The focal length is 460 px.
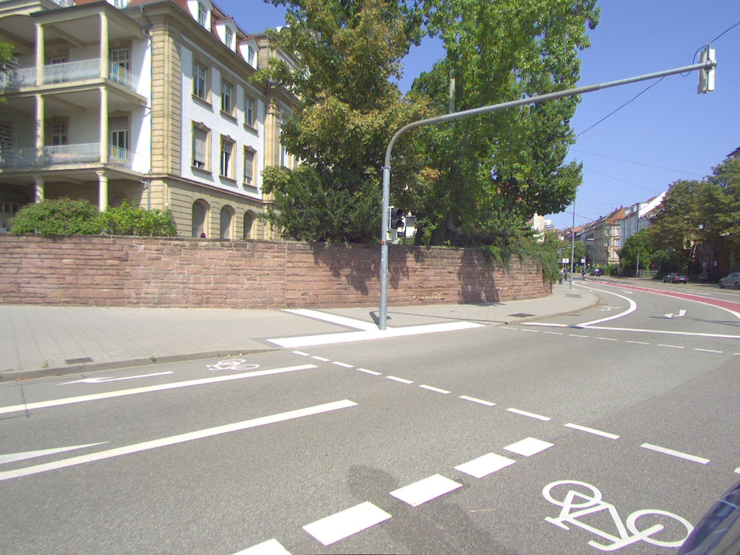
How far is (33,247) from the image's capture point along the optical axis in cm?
1423

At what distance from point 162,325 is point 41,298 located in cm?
642

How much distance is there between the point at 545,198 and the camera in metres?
33.9

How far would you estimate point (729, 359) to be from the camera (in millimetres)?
8503

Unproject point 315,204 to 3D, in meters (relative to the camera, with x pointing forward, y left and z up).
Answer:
(15.21, 1.80, 2.34)

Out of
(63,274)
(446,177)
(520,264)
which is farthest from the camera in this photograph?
(520,264)

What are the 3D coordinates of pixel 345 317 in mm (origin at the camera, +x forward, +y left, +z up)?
(13910, 754, -1170)

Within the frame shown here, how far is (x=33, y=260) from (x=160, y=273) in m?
3.81

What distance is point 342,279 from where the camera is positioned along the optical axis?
16839 mm

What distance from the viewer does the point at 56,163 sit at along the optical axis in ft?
81.6

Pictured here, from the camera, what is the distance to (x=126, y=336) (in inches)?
364

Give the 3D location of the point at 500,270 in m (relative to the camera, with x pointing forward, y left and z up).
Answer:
(21.69, -6.13, 0.30)

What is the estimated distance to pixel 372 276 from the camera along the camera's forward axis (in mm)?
17386

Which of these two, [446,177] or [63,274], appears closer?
[63,274]

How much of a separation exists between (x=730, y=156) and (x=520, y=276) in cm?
5384

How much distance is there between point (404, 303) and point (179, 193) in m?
16.8

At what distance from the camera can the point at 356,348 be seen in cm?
930

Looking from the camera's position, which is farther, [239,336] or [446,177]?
[446,177]

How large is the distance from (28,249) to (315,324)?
964cm

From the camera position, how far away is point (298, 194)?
15.7 m

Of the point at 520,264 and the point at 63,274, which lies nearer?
the point at 63,274

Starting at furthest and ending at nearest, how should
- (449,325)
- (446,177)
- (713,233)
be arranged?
1. (713,233)
2. (446,177)
3. (449,325)

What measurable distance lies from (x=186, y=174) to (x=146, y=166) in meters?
2.23
